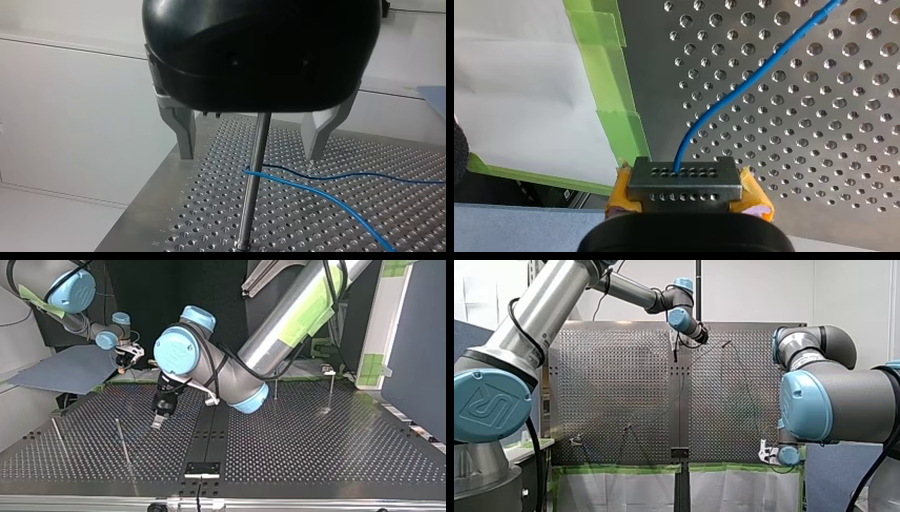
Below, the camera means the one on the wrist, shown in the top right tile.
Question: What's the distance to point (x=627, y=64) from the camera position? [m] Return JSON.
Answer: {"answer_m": 0.253}

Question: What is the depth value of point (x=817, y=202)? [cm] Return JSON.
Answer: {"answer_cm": 29.5}

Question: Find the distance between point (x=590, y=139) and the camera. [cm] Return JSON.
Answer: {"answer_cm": 33.9}

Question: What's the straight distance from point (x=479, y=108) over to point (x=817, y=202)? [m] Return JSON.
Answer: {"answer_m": 0.383}

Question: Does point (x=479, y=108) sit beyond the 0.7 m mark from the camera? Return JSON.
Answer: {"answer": false}

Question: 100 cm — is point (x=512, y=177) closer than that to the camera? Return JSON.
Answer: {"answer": true}

